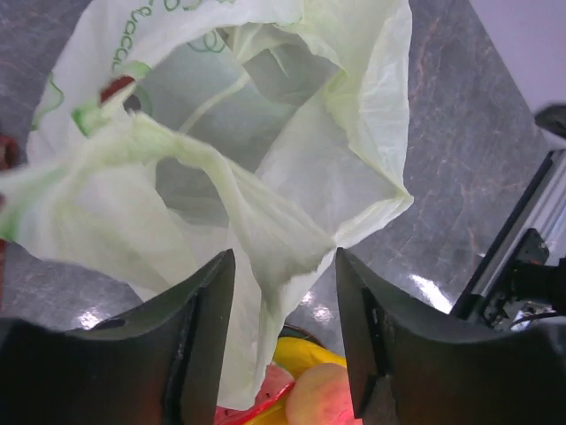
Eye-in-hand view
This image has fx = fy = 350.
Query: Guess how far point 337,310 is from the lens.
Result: around 44.5 cm
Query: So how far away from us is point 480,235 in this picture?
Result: around 56.6 cm
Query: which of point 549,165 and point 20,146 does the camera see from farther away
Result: point 549,165
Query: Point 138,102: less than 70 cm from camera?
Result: yes
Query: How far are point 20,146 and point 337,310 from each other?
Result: around 38.1 cm
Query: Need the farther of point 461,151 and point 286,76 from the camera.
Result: point 461,151
